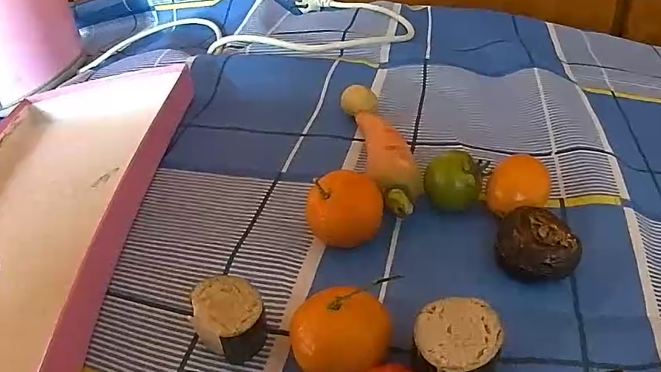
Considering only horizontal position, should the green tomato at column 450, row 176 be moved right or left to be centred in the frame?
Left
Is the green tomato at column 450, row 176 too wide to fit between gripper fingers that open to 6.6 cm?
No
